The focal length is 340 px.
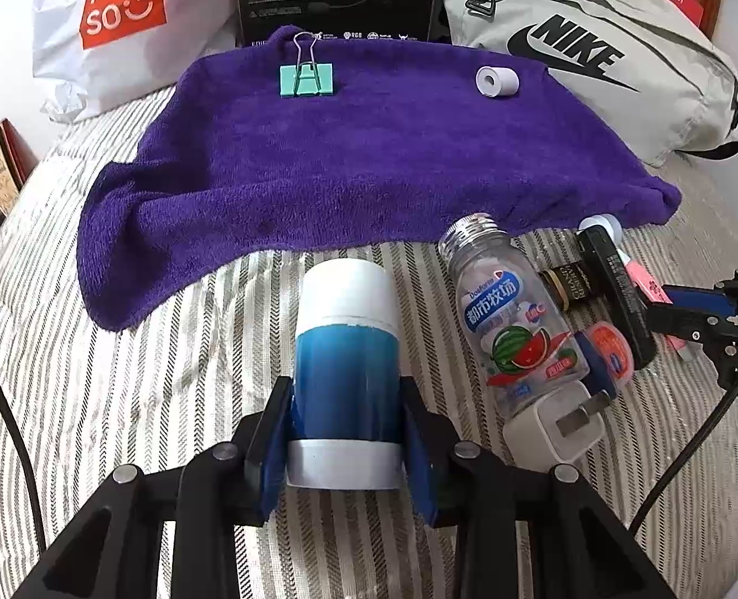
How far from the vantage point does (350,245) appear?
0.158 meters

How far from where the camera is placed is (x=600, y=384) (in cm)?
11.5

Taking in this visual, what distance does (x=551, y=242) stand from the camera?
176 mm

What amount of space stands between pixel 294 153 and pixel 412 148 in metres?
0.074

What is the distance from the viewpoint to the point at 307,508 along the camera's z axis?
0.101 meters

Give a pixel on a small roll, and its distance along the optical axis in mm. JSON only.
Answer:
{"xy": [497, 82], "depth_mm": 242}

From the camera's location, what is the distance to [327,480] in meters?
0.080

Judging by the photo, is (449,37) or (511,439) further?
(449,37)

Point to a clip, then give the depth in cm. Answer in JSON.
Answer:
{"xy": [306, 79], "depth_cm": 22.1}

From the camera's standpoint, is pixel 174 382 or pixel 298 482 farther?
pixel 174 382

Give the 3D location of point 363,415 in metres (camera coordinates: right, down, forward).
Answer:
(-0.001, 0.032, 0.089)

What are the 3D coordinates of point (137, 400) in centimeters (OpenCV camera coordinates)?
(-9.7, 4.3, 11.4)

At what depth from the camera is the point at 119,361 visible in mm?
122

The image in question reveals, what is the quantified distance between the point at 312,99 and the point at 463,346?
21.0 cm

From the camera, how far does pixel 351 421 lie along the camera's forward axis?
0.088 meters

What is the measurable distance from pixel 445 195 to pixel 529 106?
211mm

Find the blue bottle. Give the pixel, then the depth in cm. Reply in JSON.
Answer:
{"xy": [347, 365], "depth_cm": 9.5}

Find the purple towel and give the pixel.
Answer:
[377, 166]

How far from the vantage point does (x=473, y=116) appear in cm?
23.1

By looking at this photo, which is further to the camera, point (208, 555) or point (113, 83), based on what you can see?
point (113, 83)

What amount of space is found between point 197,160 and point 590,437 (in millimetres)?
237
